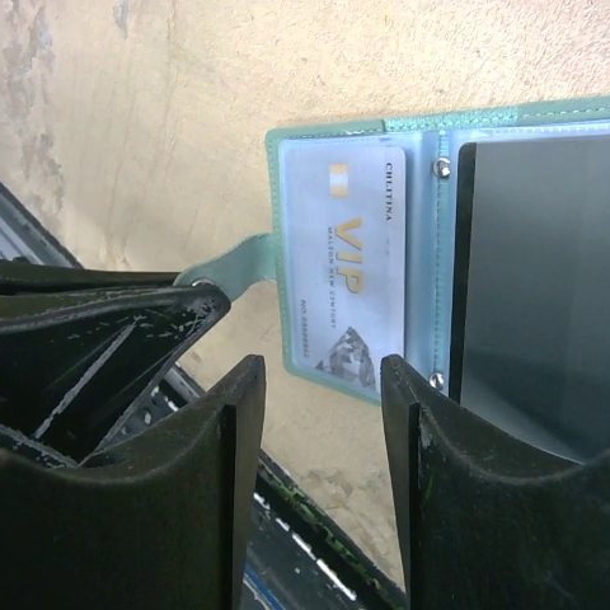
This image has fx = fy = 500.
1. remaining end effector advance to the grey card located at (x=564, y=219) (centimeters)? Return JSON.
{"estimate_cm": 1.7}
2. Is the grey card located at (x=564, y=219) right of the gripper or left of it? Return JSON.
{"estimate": "right"}
